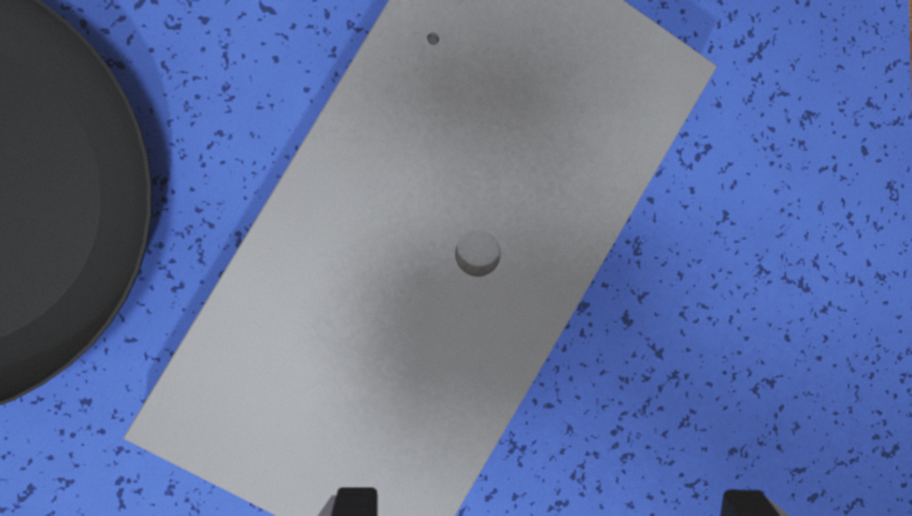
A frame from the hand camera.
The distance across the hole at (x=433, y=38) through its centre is 0.004 meters.
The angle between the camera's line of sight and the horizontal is 81°.
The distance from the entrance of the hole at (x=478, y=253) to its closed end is 0.003 meters.
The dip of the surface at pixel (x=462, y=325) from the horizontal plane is 0°.
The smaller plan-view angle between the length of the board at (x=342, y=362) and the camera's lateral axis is 59°.
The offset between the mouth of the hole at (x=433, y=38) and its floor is 0.004 meters.
